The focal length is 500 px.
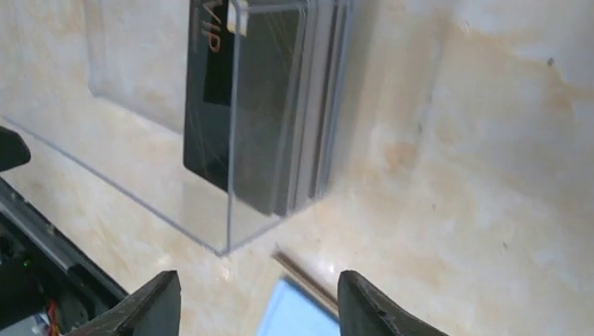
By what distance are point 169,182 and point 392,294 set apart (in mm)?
157

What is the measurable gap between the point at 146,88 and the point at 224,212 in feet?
0.28

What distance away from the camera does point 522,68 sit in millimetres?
161

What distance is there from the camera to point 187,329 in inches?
13.58

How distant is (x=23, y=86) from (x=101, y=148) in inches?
4.47

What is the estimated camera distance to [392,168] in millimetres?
201

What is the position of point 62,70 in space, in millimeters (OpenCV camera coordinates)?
(-167, -69, 351)

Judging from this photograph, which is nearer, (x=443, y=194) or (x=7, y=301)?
(x=443, y=194)

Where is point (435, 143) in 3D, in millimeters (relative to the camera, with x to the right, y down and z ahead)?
(51, -9, 187)

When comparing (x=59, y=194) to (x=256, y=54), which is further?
(x=59, y=194)

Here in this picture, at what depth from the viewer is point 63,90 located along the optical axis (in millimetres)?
358

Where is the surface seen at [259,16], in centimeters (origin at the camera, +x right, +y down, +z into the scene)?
(-1.2, -4.9, 16.5)

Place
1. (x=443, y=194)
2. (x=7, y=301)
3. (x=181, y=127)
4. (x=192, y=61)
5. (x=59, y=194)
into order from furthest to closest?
(x=7, y=301)
(x=59, y=194)
(x=181, y=127)
(x=192, y=61)
(x=443, y=194)

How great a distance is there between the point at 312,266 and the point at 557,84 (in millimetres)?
137

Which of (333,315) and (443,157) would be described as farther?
(333,315)

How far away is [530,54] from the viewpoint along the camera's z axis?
0.16 m

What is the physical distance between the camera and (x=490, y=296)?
0.19 m

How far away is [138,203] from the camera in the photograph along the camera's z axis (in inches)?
13.30

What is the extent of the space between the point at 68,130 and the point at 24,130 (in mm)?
82

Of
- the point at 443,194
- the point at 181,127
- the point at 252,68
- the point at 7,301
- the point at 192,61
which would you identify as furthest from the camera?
the point at 7,301

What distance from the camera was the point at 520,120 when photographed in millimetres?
166

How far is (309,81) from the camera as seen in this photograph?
0.18 m

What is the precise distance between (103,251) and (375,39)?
300 mm
